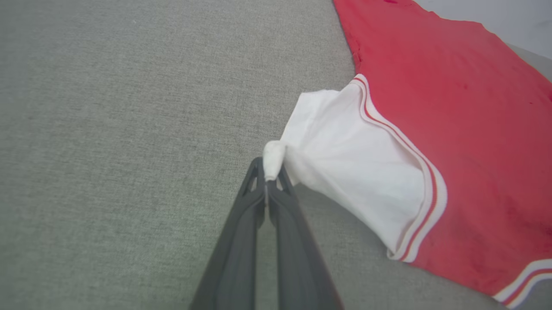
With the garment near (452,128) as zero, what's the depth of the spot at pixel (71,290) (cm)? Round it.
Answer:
Depth difference is -10 centimetres.
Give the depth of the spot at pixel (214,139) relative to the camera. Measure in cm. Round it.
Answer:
That's 15 centimetres.
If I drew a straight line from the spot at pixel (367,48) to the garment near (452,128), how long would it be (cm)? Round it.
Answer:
The distance is about 12 centimetres.
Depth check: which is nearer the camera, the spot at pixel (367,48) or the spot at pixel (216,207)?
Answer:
Looks like the spot at pixel (216,207).
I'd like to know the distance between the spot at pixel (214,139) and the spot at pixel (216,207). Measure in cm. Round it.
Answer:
5 centimetres or so.
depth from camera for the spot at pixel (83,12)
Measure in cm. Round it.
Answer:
The depth is 21 centimetres.
